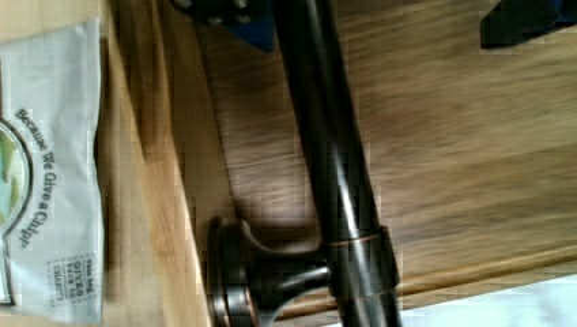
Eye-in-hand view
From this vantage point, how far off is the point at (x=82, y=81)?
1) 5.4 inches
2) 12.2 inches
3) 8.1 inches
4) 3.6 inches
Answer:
3)
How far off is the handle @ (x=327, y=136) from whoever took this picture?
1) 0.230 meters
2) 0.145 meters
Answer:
2)
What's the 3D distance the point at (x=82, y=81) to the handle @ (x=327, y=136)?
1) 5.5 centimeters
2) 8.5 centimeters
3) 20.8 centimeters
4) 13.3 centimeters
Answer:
4)
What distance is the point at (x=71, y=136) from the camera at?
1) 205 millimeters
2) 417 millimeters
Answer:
1)
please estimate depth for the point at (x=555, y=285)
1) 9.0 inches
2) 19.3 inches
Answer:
1)
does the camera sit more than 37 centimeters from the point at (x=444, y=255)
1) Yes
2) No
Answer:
2)
